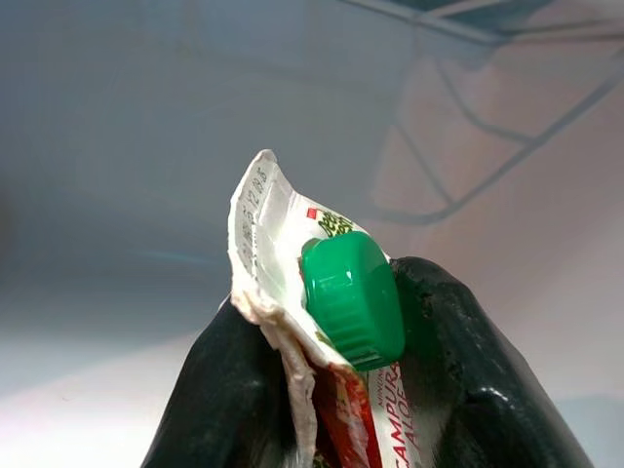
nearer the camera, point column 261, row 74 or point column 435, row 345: Point column 435, row 345.
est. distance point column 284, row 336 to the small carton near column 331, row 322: 1.2 centimeters.
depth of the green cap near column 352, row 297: 7.2 centimeters.
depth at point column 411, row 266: 8.1 centimeters.
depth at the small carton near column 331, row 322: 7.2 centimeters.
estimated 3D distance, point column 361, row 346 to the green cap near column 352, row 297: 0.9 centimeters.
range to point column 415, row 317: 7.3 centimeters.
